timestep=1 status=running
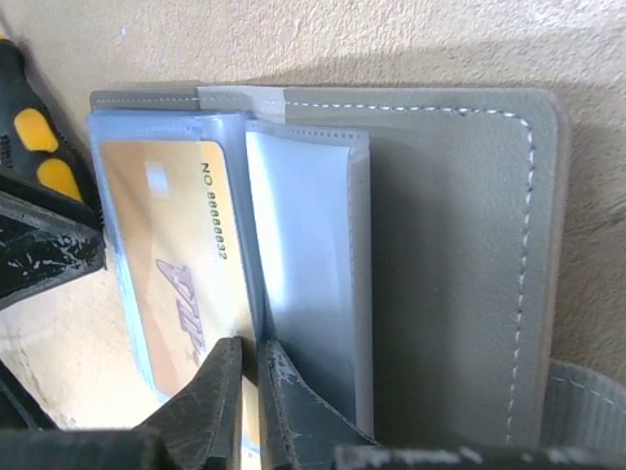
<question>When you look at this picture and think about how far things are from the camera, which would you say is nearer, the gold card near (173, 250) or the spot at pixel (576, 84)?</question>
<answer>When the gold card near (173, 250) and the spot at pixel (576, 84) are compared by distance to the camera, the closer is the spot at pixel (576, 84).</answer>
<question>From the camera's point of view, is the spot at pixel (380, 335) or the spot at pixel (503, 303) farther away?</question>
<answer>Comparing the spot at pixel (503, 303) with the spot at pixel (380, 335), the object at greater depth is the spot at pixel (380, 335).</answer>
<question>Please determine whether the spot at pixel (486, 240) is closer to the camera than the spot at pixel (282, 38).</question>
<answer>yes</answer>
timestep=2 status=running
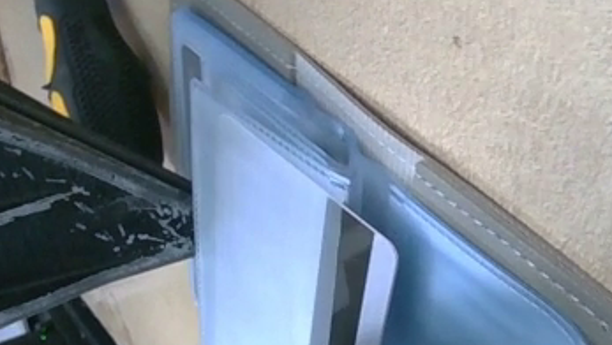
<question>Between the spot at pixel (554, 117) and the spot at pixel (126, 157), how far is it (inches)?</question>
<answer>The distance from the spot at pixel (126, 157) to the spot at pixel (554, 117) is 4.4 inches.</answer>
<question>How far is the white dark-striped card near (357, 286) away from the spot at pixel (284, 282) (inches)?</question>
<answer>Between the white dark-striped card near (357, 286) and the spot at pixel (284, 282), the distance is 1.0 inches.</answer>
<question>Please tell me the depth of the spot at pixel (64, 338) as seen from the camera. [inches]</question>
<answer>From the lens, the spot at pixel (64, 338) is about 19.6 inches away.</answer>
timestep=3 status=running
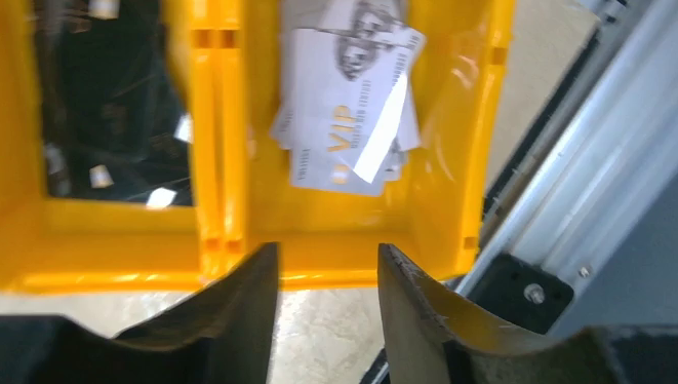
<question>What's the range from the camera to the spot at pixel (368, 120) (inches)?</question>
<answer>As far as I can tell, the spot at pixel (368, 120) is 9.7 inches from the camera.</answer>
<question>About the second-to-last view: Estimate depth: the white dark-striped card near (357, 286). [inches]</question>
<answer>From the lens, the white dark-striped card near (357, 286) is about 5.8 inches away.</answer>
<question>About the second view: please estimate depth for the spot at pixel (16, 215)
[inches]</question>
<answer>The estimated depth of the spot at pixel (16, 215) from the camera is 7.0 inches.</answer>
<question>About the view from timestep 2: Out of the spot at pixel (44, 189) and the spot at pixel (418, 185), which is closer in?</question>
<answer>Looking at the spot at pixel (44, 189) and the spot at pixel (418, 185), what sits nearer the lens is the spot at pixel (418, 185).</answer>
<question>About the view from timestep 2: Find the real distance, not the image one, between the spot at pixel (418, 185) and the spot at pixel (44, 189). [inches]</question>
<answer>The vector from the spot at pixel (418, 185) to the spot at pixel (44, 189) has a length of 3.6 inches.</answer>
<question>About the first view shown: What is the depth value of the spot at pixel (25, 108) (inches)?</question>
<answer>The distance between the camera and the spot at pixel (25, 108) comes out to 7.8 inches.</answer>
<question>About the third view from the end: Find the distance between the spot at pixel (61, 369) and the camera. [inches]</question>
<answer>Measured from the camera, the spot at pixel (61, 369) is 12.0 inches away.</answer>
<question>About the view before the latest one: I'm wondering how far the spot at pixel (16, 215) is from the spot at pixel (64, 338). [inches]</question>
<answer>Between the spot at pixel (64, 338) and the spot at pixel (16, 215), the distance is 13.6 inches.</answer>
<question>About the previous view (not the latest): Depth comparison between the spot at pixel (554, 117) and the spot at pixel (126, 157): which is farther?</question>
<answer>Seen from the camera, of the spot at pixel (554, 117) and the spot at pixel (126, 157) the further one is the spot at pixel (126, 157).</answer>
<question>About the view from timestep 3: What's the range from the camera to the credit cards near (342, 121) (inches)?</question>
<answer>The distance between the lens and the credit cards near (342, 121) is 9.7 inches.</answer>
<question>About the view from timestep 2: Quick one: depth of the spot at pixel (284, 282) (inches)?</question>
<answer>The camera depth at the spot at pixel (284, 282) is 6.6 inches.</answer>
